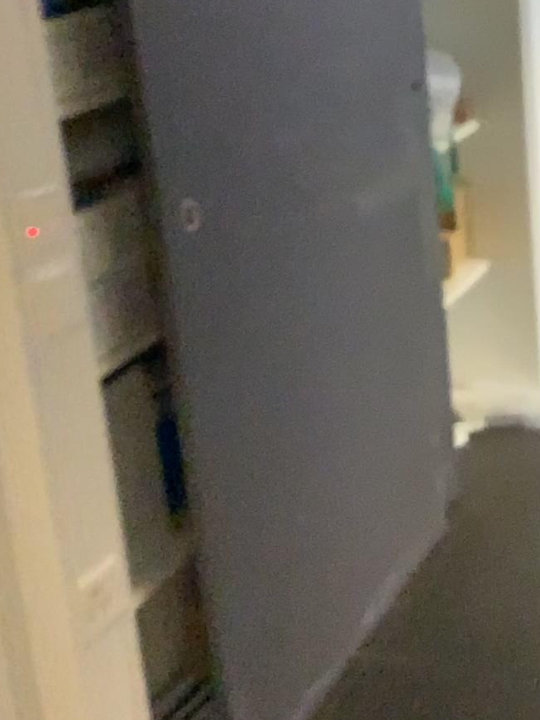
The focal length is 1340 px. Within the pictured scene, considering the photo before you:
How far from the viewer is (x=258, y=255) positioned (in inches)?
92.0

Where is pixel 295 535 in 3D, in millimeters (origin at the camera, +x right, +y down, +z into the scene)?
(49, 321, 2518)

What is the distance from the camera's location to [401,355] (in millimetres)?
2967

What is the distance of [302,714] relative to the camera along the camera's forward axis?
8.48ft

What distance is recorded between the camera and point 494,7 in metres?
3.32

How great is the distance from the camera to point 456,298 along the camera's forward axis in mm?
3465

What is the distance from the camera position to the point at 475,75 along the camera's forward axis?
11.0 ft

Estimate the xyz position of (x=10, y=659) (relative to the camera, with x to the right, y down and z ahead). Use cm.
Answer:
(-32, 36, 170)

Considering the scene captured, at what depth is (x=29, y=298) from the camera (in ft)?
5.16

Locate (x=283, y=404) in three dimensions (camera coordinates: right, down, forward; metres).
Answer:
(0.02, 0.08, 2.45)

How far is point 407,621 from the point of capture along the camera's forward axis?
287 centimetres

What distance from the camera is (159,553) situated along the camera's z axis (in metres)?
2.45
